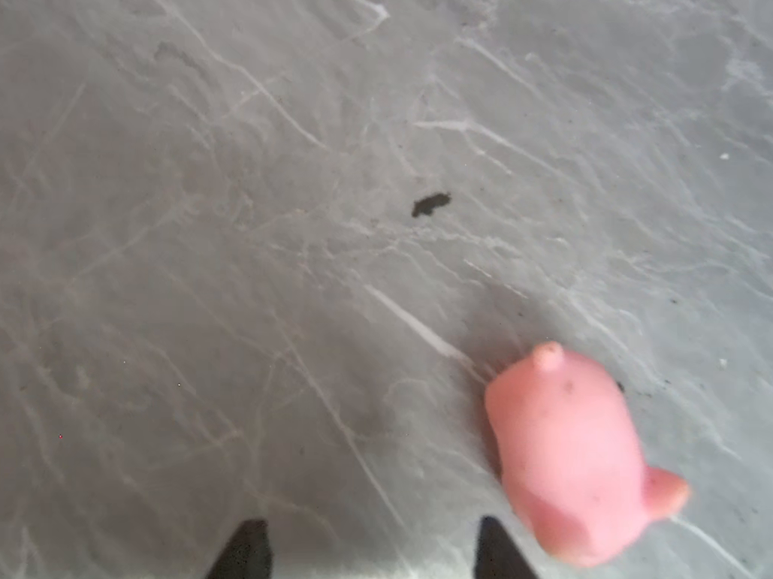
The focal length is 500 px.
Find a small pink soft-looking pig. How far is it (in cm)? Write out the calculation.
Position in the image: (581, 486)
Edges: (508, 499), (628, 414)
Size in pixels = sqrt((628 - 508)^2 + (499 - 414)^2) = 147 px
Physical size: about 3.1 cm
Depth = focal length * physical size / size in pixels = 500 * 3.1 / 147 = 10.5 cm
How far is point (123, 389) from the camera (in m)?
0.120
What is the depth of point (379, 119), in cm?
12.9
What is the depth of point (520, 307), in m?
0.130
